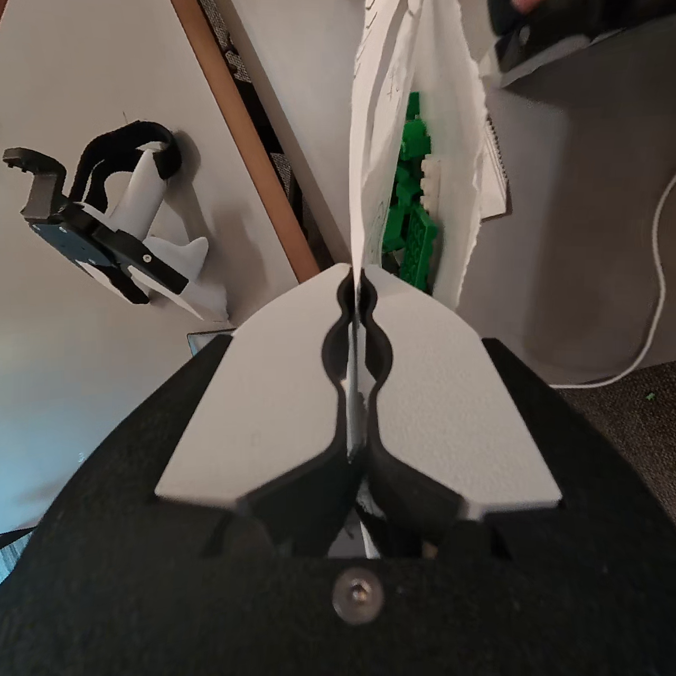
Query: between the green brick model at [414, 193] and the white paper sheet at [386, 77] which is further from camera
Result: the green brick model
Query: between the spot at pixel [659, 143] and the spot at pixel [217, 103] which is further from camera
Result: the spot at pixel [217, 103]
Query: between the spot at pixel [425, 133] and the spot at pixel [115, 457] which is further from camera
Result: the spot at pixel [425, 133]
